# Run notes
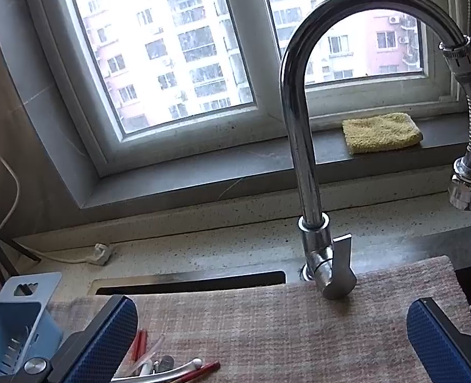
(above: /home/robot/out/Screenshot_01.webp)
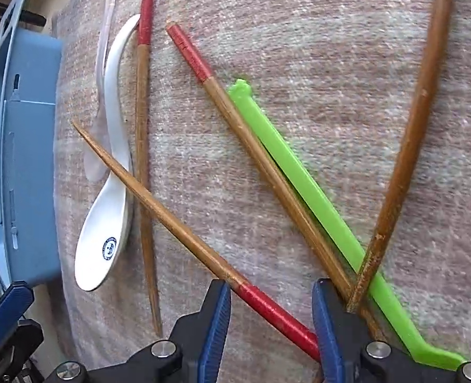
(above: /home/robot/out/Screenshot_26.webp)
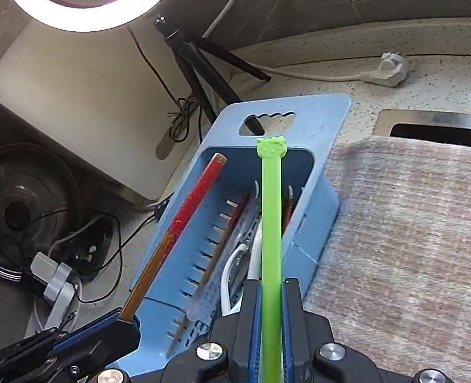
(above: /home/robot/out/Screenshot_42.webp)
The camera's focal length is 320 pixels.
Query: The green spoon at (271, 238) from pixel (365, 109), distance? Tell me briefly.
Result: The 3D distance between the green spoon at (271, 238) and pixel (365, 109) comes to 286 millimetres.
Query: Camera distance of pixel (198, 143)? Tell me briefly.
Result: From the lens, pixel (198, 143) is about 541 millimetres away.
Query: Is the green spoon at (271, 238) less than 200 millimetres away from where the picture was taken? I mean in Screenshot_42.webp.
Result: yes
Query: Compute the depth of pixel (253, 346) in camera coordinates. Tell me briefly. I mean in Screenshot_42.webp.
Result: The estimated depth of pixel (253, 346) from the camera is 82 millimetres.
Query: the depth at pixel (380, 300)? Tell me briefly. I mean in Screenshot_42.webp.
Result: From where the picture was taken, pixel (380, 300) is about 207 millimetres away.
